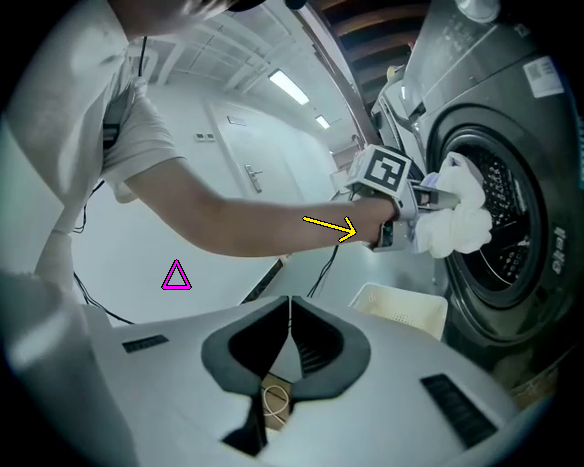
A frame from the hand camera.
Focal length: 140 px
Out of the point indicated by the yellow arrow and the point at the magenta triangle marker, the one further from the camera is the point at the magenta triangle marker.
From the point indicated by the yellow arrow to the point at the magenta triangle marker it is 975 mm.
